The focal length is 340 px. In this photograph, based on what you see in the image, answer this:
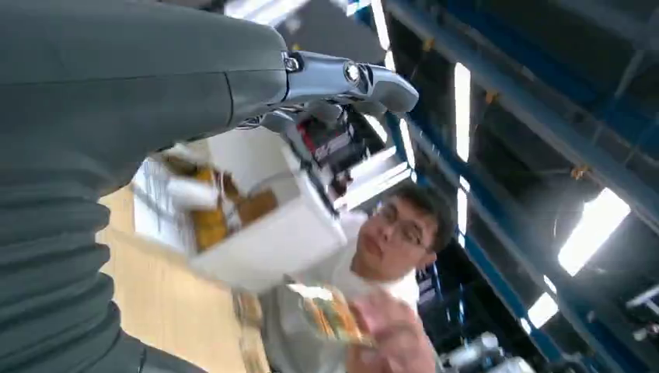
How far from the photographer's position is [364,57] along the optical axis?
60.8cm
